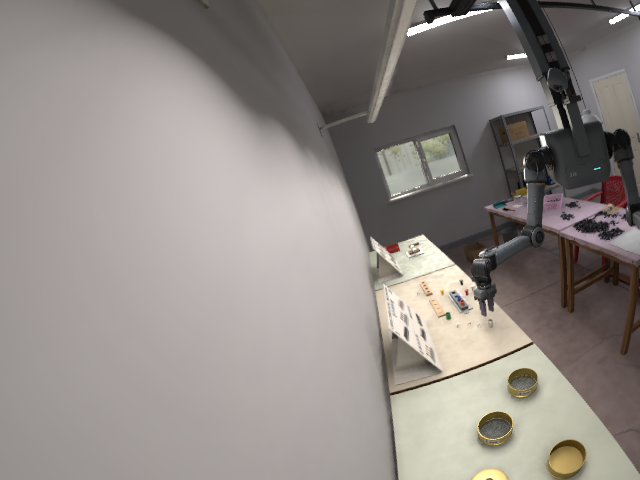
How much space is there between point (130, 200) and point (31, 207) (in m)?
0.071

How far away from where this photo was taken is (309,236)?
1.986 ft

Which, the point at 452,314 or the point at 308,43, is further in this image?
the point at 308,43

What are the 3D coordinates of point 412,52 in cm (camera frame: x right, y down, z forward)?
(93.0, -188.5, 235.5)

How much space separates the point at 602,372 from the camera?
104.1cm

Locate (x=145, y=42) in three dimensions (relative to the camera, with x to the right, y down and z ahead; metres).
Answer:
(-0.163, -0.184, 0.188)

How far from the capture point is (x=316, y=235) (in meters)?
0.682

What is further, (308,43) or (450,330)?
(308,43)

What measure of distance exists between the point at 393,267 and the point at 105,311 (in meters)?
2.095

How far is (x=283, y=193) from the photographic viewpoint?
1.678 feet

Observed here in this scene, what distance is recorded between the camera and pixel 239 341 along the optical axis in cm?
22.2

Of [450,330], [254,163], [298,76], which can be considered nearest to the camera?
[254,163]

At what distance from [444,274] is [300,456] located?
5.725 ft

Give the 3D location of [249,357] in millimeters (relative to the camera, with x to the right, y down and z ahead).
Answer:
(-60, 101, 227)

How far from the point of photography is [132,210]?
150mm

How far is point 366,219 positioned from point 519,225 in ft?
8.633

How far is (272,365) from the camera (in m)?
0.260

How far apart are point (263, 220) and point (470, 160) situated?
451.6cm

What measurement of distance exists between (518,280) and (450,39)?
2.600m

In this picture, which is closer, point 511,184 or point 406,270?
point 406,270

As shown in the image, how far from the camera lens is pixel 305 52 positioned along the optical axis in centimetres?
184.2

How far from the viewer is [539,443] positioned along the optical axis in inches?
18.39

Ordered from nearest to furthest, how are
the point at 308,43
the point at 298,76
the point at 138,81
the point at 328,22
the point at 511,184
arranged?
the point at 138,81
the point at 328,22
the point at 308,43
the point at 298,76
the point at 511,184
